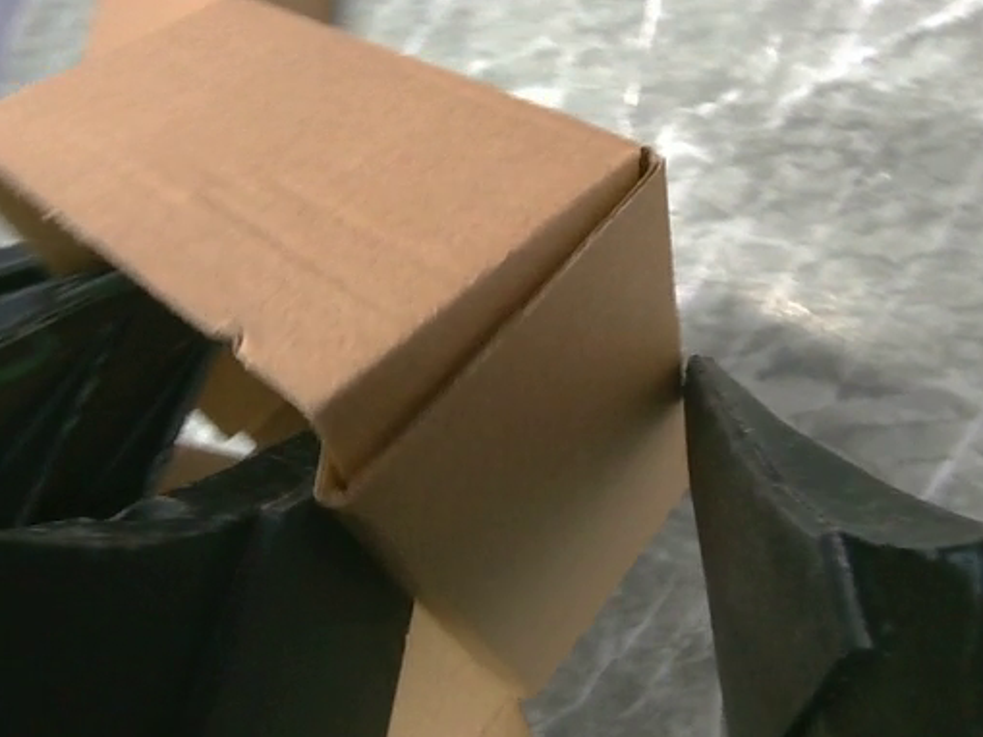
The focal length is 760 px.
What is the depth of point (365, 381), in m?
0.082
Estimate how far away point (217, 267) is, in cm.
9.4
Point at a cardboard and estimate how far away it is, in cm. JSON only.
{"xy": [427, 257], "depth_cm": 9.4}
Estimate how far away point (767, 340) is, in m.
0.266
